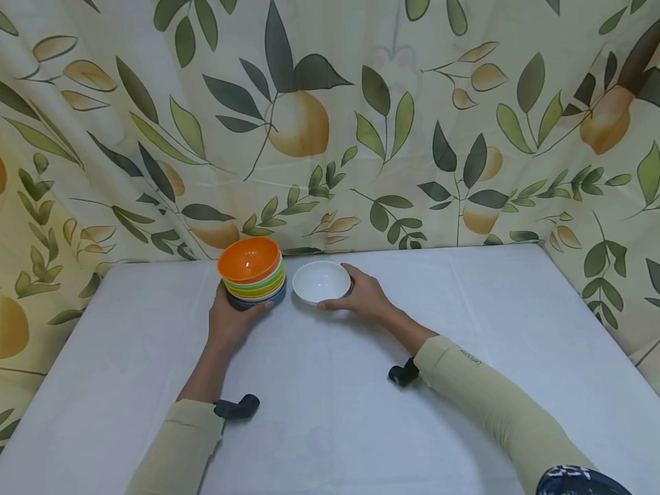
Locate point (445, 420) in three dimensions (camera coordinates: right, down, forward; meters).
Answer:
(0.176, 0.292, 0.491)

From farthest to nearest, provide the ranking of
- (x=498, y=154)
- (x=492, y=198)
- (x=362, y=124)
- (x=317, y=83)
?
(x=492, y=198)
(x=498, y=154)
(x=362, y=124)
(x=317, y=83)

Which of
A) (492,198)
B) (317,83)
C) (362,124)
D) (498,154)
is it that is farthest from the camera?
(492,198)

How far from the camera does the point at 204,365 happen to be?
0.508m

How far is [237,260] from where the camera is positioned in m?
0.615

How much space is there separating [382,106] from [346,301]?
356 mm

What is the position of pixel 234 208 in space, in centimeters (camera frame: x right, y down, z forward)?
(-17.5, -7.9, 61.9)

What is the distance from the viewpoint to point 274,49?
16.99 inches

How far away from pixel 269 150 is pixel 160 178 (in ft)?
0.688

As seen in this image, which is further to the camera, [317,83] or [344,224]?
[344,224]

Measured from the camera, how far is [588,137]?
1.879 feet

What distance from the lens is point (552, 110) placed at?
0.506 m

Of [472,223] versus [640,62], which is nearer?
[640,62]

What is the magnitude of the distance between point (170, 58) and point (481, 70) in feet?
1.420

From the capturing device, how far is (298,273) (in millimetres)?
651

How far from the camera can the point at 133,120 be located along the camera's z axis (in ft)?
1.664

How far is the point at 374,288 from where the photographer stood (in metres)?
0.580

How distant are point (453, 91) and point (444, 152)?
0.115 metres

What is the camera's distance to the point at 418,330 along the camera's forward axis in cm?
51.4

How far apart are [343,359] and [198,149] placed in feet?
1.485

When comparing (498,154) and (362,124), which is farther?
(498,154)

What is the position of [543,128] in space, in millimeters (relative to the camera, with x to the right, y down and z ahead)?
(352, -219, 525)

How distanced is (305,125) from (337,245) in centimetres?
30.9
